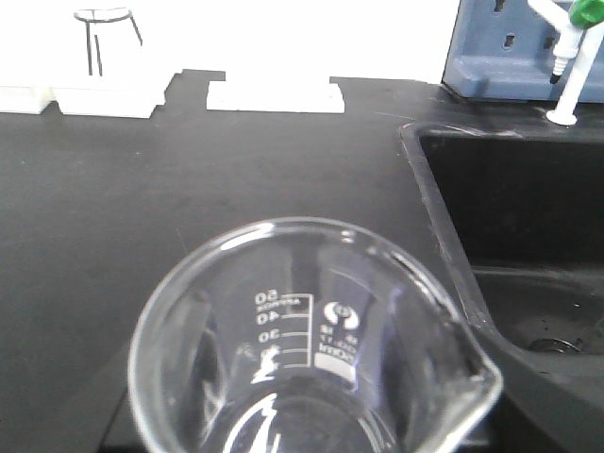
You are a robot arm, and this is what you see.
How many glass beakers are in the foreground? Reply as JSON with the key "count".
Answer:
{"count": 1}
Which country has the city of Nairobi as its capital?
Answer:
Nairobi is the capital of Kenya.
is the surface at x=294, y=330 closer than 29cm to the camera
Answer:
Yes
Estimate the distance between the camera and the sink near x=513, y=204. A rough figure will do. Answer in a sentence.
Answer:
I'd say 79cm.
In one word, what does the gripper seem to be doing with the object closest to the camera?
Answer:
Holding
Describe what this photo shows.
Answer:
A clear glass beaker with white markings is close to the camera, above a dark lab-style countertop. A black sink is set into the counter on the right, with part of a white and green fixture above it. Some white objects sit along the back edge of the counter.
Report the depth value at the surface at x=33, y=218. A rough figure will do. Tell me briefly.
Answer:
Roughly 51cm from the viewpoint.
Would you say the surface at x=202, y=377 sits under 24cm away from the camera?
Answer:
Yes
